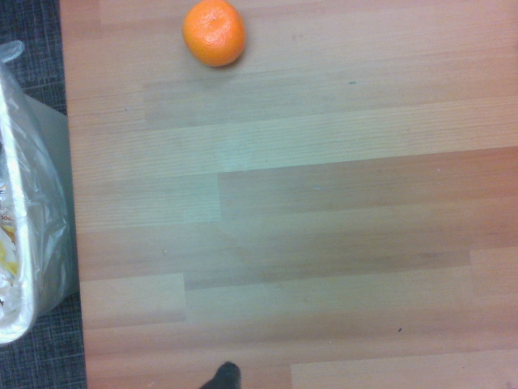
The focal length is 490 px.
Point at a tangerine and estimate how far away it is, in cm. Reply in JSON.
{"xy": [214, 32], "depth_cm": 40.4}
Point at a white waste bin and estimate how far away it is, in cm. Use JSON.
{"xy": [24, 203], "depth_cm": 49.4}
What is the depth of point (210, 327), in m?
0.428
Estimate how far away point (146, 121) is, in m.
0.436
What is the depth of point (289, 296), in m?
0.428
